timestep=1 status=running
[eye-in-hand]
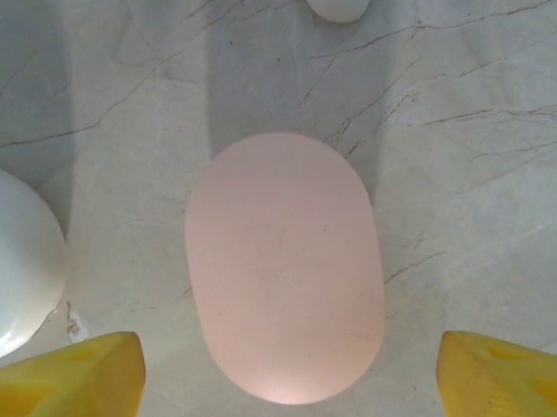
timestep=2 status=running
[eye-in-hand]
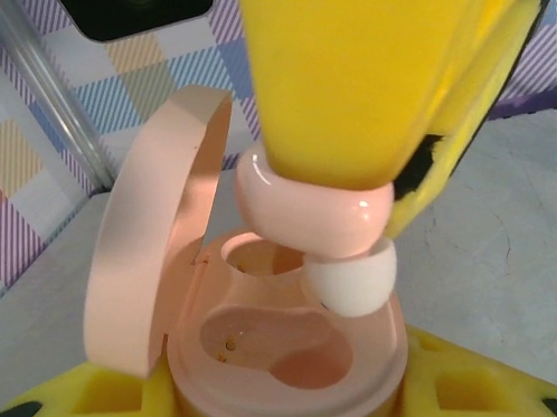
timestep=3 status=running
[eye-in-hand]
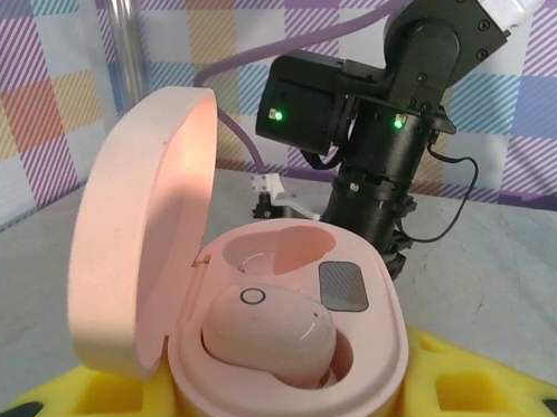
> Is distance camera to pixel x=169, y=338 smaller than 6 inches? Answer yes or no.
yes
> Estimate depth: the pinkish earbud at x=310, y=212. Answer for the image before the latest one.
about 2.0 inches
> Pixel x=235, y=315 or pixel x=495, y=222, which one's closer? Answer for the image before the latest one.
pixel x=235, y=315
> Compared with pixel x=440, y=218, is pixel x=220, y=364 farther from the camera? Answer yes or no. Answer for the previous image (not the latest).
no
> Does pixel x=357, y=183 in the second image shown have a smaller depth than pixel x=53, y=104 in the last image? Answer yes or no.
yes
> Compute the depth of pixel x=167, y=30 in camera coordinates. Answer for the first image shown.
about 4.2 inches
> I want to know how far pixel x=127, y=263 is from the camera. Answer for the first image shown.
about 4.6 inches
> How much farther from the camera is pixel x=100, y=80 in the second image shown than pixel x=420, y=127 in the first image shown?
23.2 inches
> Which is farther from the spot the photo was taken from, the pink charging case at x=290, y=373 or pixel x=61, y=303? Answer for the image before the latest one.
pixel x=61, y=303
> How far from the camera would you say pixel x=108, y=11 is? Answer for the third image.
about 29.0 inches
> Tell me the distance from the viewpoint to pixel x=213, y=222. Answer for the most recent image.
about 23.2 inches
